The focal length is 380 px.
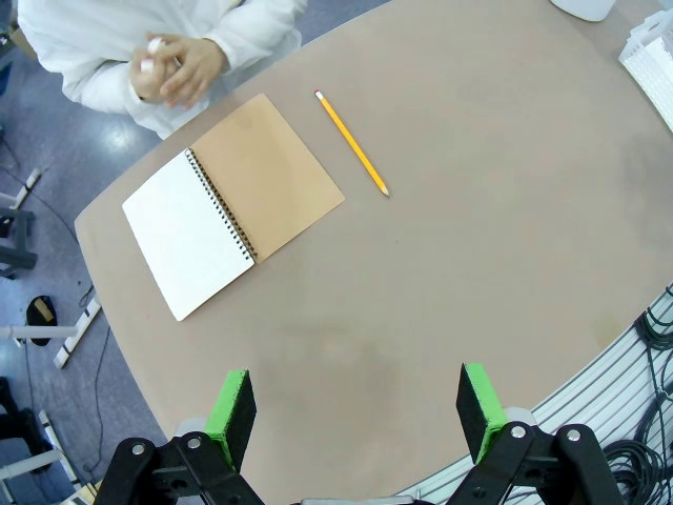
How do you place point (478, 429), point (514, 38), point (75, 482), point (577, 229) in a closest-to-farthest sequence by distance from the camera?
point (478, 429) < point (577, 229) < point (514, 38) < point (75, 482)

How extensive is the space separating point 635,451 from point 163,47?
3.231ft

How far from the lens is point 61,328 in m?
1.345

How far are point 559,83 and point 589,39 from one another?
134 millimetres

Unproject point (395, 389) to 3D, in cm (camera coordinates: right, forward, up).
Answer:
(7.3, 44.1, -16.0)

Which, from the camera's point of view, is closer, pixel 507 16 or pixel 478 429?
pixel 478 429

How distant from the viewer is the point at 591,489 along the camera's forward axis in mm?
63

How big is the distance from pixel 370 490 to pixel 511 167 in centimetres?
45.7

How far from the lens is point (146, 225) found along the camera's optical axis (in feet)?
1.671

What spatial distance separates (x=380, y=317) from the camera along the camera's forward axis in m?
0.454

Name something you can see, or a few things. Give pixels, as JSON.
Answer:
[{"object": "crumpled white paper", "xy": [154, 45]}]

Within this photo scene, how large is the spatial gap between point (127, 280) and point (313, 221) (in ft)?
0.974

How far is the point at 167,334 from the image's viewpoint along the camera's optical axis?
492 mm

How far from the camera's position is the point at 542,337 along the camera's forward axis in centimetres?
42.2

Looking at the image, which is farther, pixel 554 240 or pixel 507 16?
pixel 507 16

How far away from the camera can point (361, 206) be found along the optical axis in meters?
0.472

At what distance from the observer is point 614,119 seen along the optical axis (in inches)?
17.07

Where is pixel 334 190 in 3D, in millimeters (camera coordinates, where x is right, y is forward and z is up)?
(-2, 477, 85)
